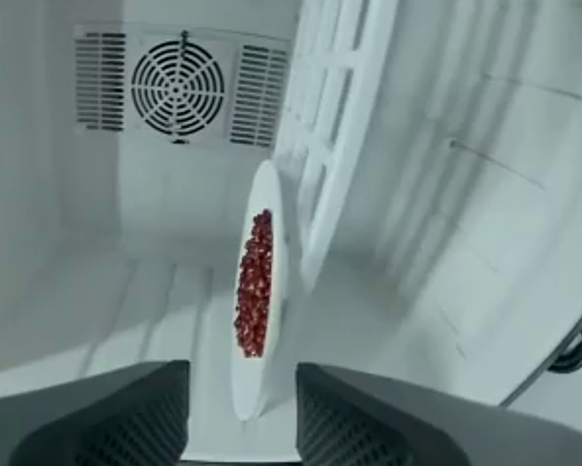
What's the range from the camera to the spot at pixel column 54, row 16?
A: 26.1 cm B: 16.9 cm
B: 16.9 cm
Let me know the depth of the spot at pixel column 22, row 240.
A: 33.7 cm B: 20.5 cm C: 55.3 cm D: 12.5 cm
B: 20.5 cm
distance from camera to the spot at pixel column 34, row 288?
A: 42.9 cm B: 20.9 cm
B: 20.9 cm
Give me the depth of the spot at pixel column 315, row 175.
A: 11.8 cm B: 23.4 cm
A: 11.8 cm
